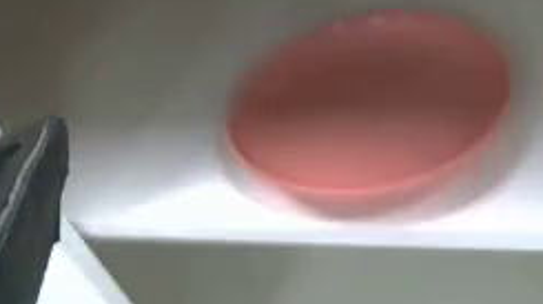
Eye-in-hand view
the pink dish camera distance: 17 in
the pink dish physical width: 7 in
